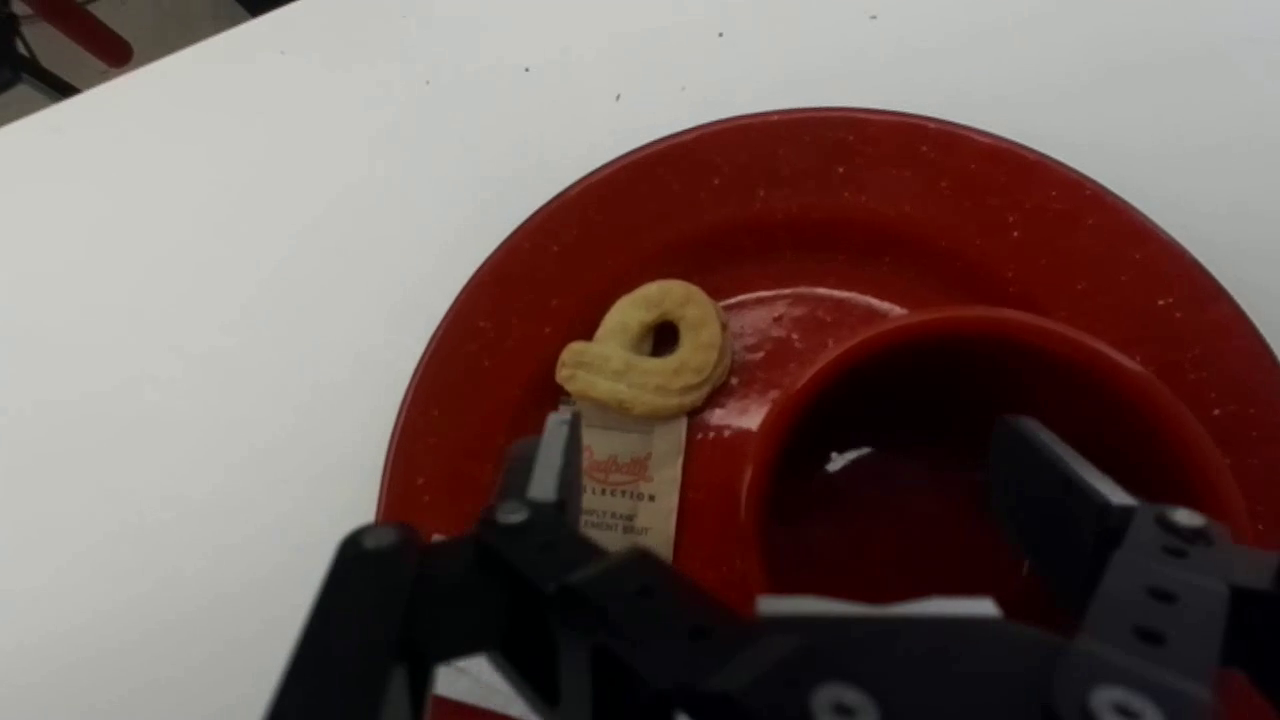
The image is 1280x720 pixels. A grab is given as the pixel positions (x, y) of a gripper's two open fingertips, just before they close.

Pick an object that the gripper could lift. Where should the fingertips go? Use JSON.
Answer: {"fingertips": [[540, 447], [751, 257]]}

